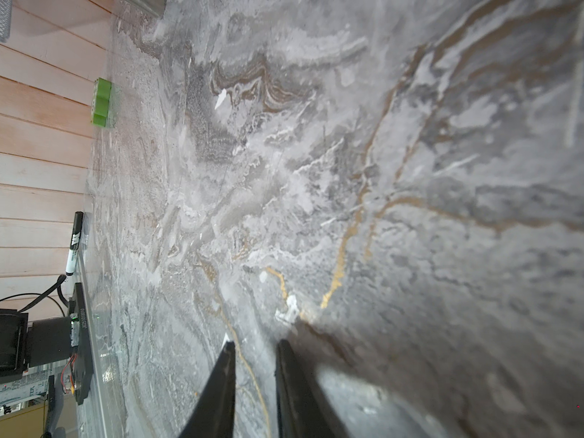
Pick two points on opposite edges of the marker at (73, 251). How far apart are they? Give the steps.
True span ≈ 14.4 cm
Edge pixels: (69, 275), (80, 211)
Span in the image = √((80 - 69)² + (275 - 211)²) = 65 px
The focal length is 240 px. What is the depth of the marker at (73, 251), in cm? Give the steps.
Distance from the camera = focal length × true span / span in the image = 240 × 14.4 / 65 = 53.2 cm
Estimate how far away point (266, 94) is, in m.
0.118
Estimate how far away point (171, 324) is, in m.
0.175
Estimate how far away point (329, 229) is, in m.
0.088
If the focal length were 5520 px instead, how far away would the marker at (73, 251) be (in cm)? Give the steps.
Distance from the camera = focal length × true span / span in the image = 5520 × 14.4 / 65 = 1222.9 cm
